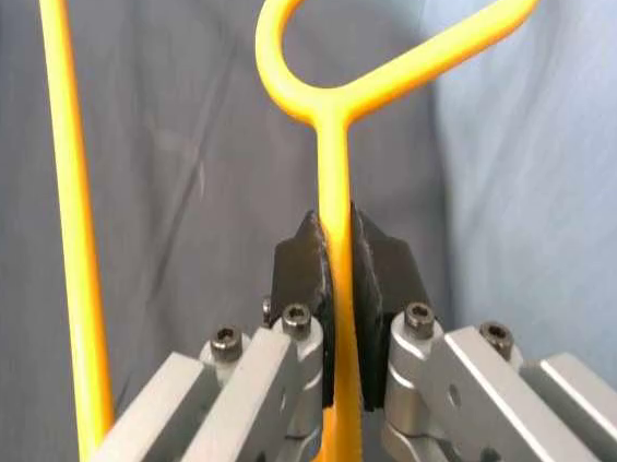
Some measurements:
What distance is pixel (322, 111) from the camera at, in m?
Roughly 0.139 meters.

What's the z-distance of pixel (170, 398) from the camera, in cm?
Somewhere near 6.8 centimeters.

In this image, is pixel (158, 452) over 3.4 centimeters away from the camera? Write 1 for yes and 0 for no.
1

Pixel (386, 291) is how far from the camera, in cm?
Somewhere near 9.7 centimeters.

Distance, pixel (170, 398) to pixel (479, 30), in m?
They're about 0.138 meters apart.

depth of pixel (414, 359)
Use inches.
Estimated at 3.3 inches.

